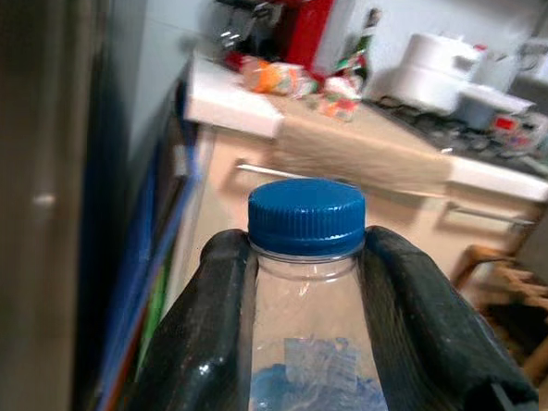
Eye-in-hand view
The estimated depth of pixel (504, 222) from the camera is 81 centimetres.
The estimated depth of pixel (164, 43) from the camera is 102 centimetres.
The estimated depth of pixel (121, 337) from the camera is 61 centimetres.
The estimated depth of pixel (272, 143) from the camera is 60 centimetres.
